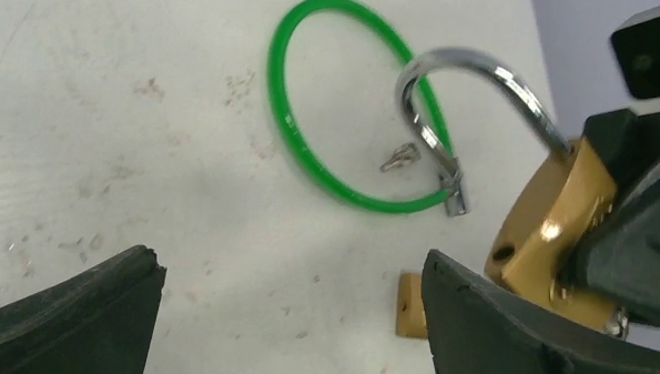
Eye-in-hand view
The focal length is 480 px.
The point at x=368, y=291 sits 0.417 meters from the camera.
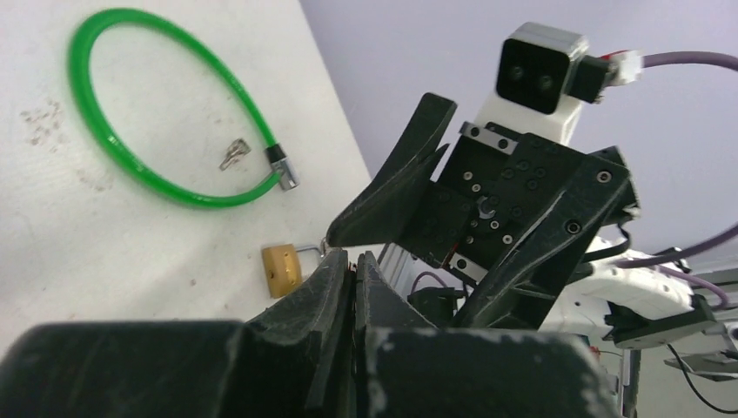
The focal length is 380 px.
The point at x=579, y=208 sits 0.186 meters from the camera.
